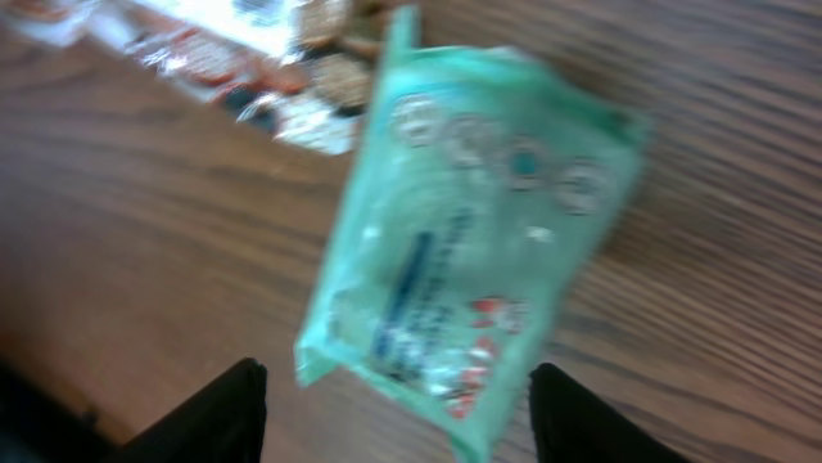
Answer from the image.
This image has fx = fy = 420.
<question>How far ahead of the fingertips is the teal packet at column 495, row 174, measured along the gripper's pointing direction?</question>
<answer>That'd be 3.2 cm.</answer>
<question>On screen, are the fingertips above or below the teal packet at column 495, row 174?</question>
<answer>The fingertips appear below the teal packet at column 495, row 174 in the picture.</answer>
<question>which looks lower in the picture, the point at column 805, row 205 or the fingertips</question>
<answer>In the picture, the fingertips appear lower than the point at column 805, row 205.</answer>
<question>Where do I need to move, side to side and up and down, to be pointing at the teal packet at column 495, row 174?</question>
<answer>The offset is 2.2 cm to the right and 4.0 cm up.</answer>
